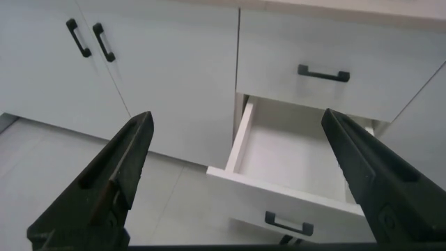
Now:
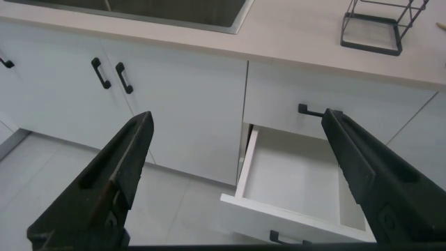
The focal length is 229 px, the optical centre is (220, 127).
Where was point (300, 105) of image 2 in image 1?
[300, 66]
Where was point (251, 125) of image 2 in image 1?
[246, 96]
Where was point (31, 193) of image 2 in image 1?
[14, 181]
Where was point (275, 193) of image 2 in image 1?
[273, 174]
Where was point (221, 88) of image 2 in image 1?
[210, 48]
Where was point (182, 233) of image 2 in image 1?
[174, 224]
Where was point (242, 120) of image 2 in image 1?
[236, 89]
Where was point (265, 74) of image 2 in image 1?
[259, 26]
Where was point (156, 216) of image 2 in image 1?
[146, 205]
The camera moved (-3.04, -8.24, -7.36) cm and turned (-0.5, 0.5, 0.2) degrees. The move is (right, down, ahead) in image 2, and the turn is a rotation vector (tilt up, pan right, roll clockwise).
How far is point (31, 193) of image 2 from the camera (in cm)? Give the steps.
Match in image 1: (14, 181)
Lens distortion: small
Corrected for the turn = (14, 181) rotated by (0.5, -0.5, -0.2) degrees = (11, 180)
Shift in x = 11 - 31 = -20 px
Pixels from centre = 11 - 220 = -209 px
Depth = (focal length * move right - pixels from centre * move ahead) / shift = (229 * (-3.04) - (-209) * (-7.36)) / (-20) = (-696.16 - 1538.24) / (-20) = -2234.4 / (-20) = 111.7 cm
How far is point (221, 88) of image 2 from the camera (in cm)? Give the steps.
Match in image 1: (210, 48)
Lens distortion: small
Corrected for the turn = (210, 48) rotated by (0.5, -0.5, -0.2) degrees = (208, 46)
Shift in y = 46 - 88 = -42 px
Pixels from centre = 46 - 127 = -81 px
Depth = (focal length * move down - pixels from centre * move ahead) / shift = (229 * (-8.24) - (-81) * (-7.36)) / (-42) = (-1886.96 - 596.16) / (-42) = -2483.12 / (-42) = 59.1 cm
